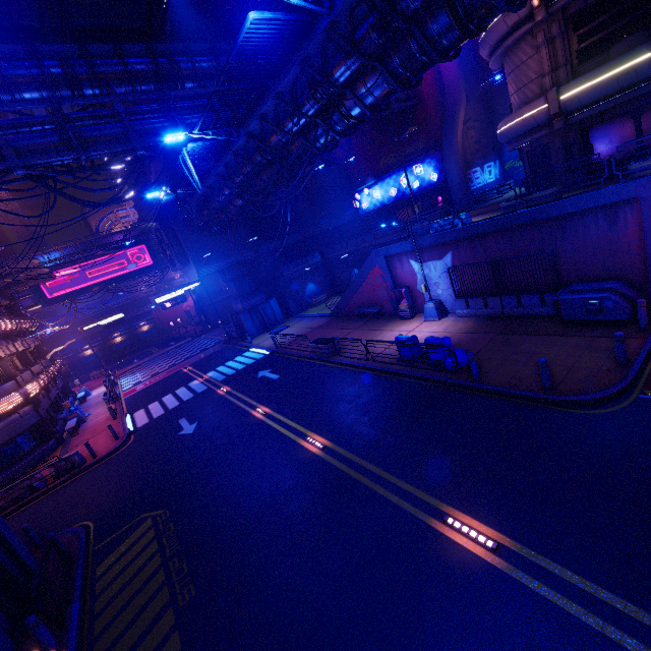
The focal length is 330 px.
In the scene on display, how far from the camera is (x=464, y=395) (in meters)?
11.6

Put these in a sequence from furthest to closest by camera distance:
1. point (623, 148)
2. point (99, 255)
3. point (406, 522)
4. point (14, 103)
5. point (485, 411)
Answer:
point (99, 255)
point (623, 148)
point (14, 103)
point (485, 411)
point (406, 522)

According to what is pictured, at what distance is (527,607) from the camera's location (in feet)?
18.1

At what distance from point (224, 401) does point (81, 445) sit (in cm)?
1034

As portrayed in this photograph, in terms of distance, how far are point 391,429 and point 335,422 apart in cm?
256

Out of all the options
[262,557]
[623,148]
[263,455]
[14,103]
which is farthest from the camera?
[623,148]

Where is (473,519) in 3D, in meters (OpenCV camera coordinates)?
(3.30, 4.33, 7.27)

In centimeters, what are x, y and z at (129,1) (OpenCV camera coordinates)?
(-867, -1434, 1441)

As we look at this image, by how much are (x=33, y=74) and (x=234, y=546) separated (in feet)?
67.5

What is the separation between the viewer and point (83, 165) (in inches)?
630

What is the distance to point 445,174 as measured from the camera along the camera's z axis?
28609 mm

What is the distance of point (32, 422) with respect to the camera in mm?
21156

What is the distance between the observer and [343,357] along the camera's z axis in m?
18.6

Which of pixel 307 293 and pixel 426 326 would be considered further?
pixel 307 293

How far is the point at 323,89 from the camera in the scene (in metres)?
11.0

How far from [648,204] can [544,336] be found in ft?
17.3

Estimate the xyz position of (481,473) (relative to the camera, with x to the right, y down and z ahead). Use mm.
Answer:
(3976, 3769, 8289)

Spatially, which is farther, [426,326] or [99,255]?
[99,255]

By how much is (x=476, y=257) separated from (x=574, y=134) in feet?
24.3

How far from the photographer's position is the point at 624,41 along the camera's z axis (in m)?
13.5

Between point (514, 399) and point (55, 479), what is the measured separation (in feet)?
73.8

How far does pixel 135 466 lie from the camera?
15.9 meters

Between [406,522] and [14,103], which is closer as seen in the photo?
[406,522]
